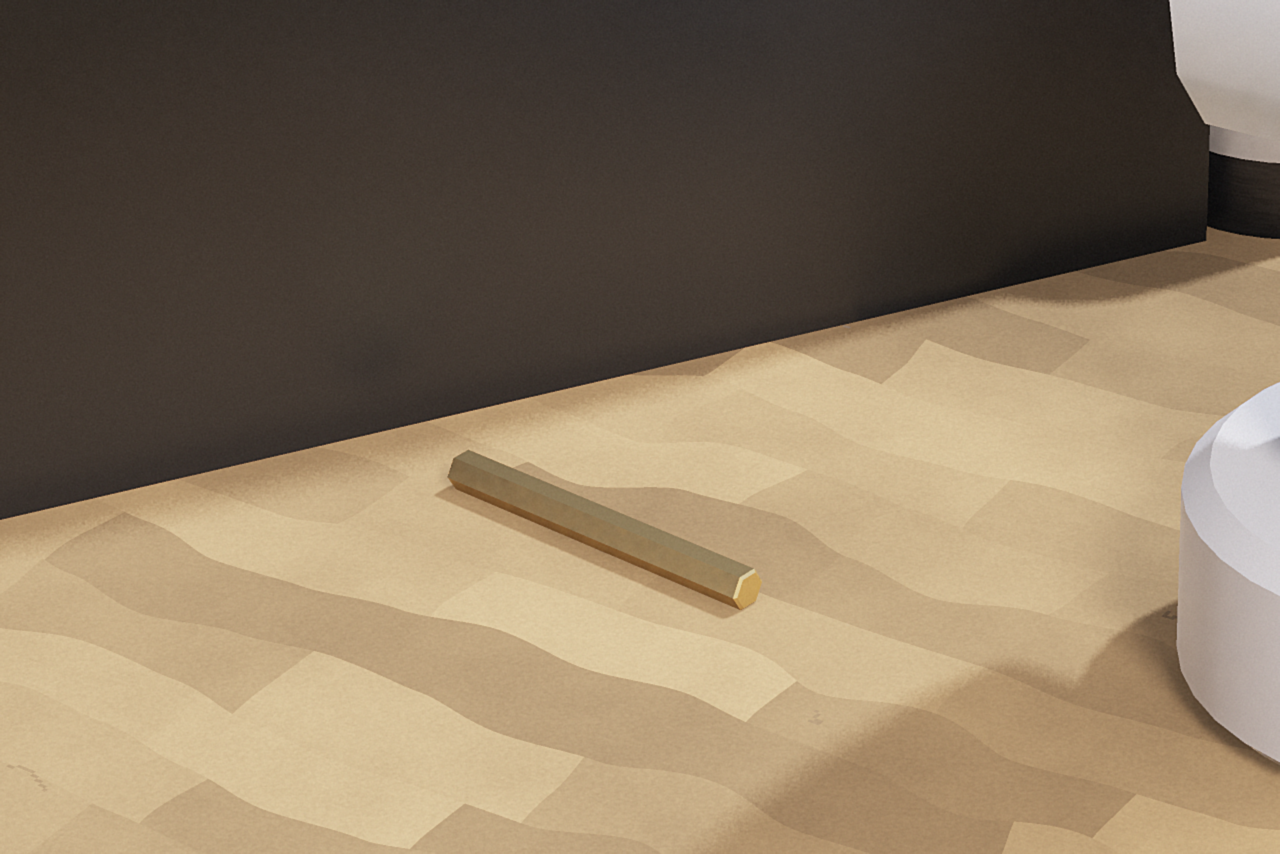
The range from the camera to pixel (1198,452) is 63.7 cm.
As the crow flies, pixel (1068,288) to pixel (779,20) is 7.9 cm.
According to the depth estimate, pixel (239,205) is 69.0 cm from the camera.
